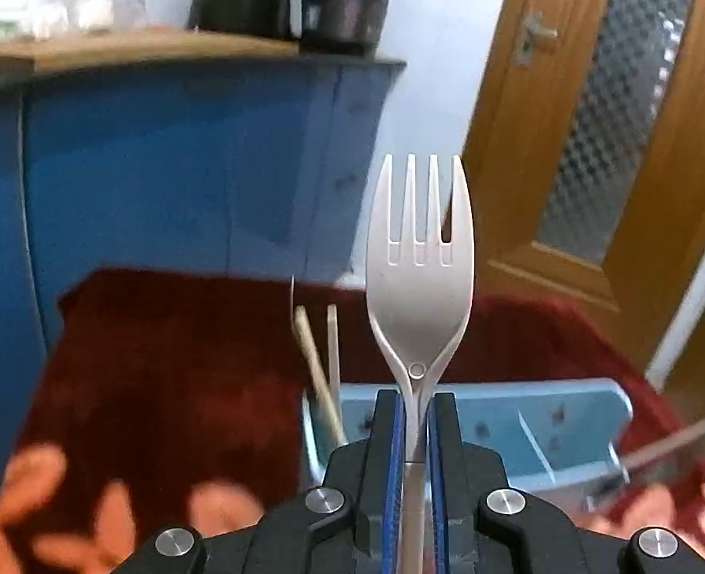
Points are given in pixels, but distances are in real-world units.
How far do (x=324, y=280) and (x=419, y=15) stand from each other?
36.49 inches

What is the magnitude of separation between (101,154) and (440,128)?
1150 mm

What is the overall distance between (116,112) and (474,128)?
3.760 feet

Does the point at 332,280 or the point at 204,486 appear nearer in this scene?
the point at 204,486

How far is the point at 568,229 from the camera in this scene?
1.465 m

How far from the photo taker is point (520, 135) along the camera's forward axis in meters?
1.402

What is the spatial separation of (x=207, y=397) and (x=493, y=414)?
211 millimetres

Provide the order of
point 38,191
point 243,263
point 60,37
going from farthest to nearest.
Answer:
point 243,263 → point 60,37 → point 38,191

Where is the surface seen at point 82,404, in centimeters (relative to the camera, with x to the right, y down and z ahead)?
(-20.4, 8.6, 31.6)

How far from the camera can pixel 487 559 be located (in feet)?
0.234

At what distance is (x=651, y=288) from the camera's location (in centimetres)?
139.7

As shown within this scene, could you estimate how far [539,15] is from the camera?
4.013 feet

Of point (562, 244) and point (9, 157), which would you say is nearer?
point (9, 157)

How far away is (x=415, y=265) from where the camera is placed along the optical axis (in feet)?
0.384

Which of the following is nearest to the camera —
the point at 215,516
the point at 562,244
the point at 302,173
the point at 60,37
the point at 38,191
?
the point at 215,516

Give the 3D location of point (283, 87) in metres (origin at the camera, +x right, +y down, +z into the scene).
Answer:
(-0.152, -0.412, 0.954)

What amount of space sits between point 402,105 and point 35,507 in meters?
1.516

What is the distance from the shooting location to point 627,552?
0.065 metres

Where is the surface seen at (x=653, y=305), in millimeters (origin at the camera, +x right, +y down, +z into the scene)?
(1005, 67, 1412)

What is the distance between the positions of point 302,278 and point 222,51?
827 millimetres

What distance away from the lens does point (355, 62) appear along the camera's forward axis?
3.842 ft

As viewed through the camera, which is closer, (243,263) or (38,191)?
(38,191)

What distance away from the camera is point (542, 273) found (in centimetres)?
154.9
